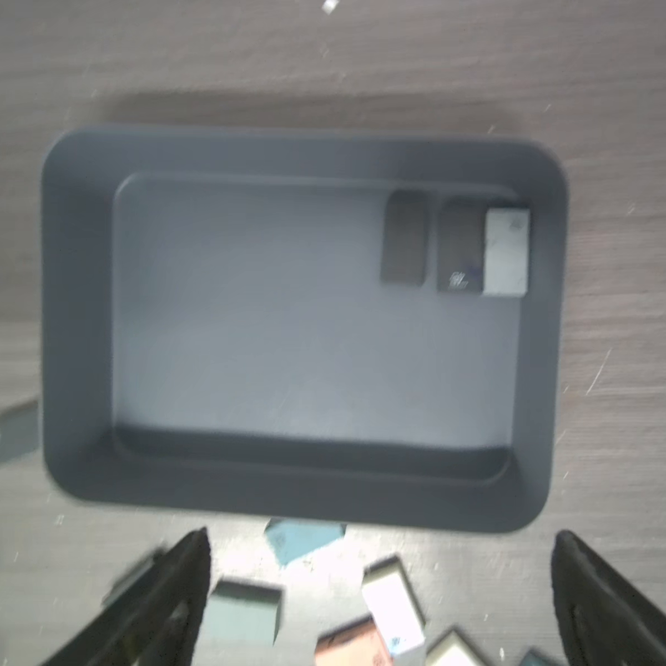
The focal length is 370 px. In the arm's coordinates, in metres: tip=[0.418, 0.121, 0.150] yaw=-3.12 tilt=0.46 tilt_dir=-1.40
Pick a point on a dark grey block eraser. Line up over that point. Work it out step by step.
Dark grey block eraser: at (403, 265)
Going straight down, the gripper lands at: (407, 422)
Error right in the image ≈ -0.002 m
Error up in the image ≈ 0.089 m
Image right, in the arm's axes = (cos(yaw), sin(yaw)) = (cos(-3.12), sin(-3.12)) = (-1.000, -0.022)
Image up, in the arm's axes = (-sin(yaw), cos(yaw)) = (0.022, -1.000)
Move = error right × image right + error up × image up = -0.002 × (-1.000, -0.022) + 0.089 × (0.022, -1.000) = (0.004, -0.089) m
Target = tip + move = (0.418, 0.121) + (0.004, -0.089) = (0.422, 0.032) m
Distance to move = √(0.004² + (-0.089)²) = 0.089 m
Lined up before moving (within 0.02 m)? 0.089 ≥ 0.02, so no
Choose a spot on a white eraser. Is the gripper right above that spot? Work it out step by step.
White eraser: at (507, 225)
Going straight down, the gripper lands at: (407, 422)
Error right in the image ≈ 0.057 m
Error up in the image ≈ 0.109 m
Image right, in the arm's axes = (cos(yaw), sin(yaw)) = (cos(-3.12), sin(-3.12)) = (-1.000, -0.022)
Image up, in the arm's axes = (-sin(yaw), cos(yaw)) = (0.022, -1.000)
Move = error right × image right + error up × image up = 0.057 × (-1.000, -0.022) + 0.109 × (0.022, -1.000) = (-0.055, -0.110) m
Target = tip + move = (0.418, 0.121) + (-0.055, -0.110) = (0.363, 0.011) m
Distance to move = √((-0.055)² + (-0.110)²) = 0.123 m
Lined up (within 0.02 m)? 0.123 ≥ 0.02, so no
